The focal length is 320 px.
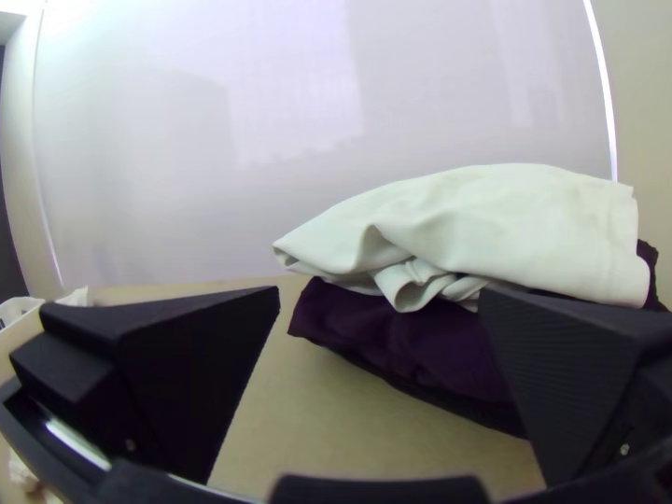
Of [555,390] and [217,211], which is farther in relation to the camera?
[217,211]

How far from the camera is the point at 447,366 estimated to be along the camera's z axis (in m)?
0.19

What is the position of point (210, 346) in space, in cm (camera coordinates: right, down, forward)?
(-3.2, 2.4, 7.4)

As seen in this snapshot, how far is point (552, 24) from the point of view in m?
0.45

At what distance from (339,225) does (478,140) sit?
17.83 inches

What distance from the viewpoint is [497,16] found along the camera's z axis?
1.558 ft

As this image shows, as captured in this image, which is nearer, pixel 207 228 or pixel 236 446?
pixel 236 446

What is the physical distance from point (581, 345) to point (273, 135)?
674mm

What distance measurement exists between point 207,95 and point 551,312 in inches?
29.89

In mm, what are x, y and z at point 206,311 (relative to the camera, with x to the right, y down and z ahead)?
(-32, 15, 73)

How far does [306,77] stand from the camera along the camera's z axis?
58.7 centimetres

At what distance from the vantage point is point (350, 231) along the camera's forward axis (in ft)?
0.88

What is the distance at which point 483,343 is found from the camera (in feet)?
0.61

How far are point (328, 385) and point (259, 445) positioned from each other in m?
0.09

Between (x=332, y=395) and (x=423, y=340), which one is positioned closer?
(x=423, y=340)

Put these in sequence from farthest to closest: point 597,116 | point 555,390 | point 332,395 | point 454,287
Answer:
point 597,116 → point 332,395 → point 454,287 → point 555,390

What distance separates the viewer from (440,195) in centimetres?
22.8

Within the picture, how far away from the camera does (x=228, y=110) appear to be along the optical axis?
0.64m

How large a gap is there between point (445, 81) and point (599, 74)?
403 mm

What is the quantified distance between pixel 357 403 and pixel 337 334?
0.218 feet

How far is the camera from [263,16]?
0.55m

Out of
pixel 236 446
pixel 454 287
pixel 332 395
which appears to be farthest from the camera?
pixel 332 395

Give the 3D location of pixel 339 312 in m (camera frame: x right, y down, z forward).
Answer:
(0.002, 0.051, 0.269)
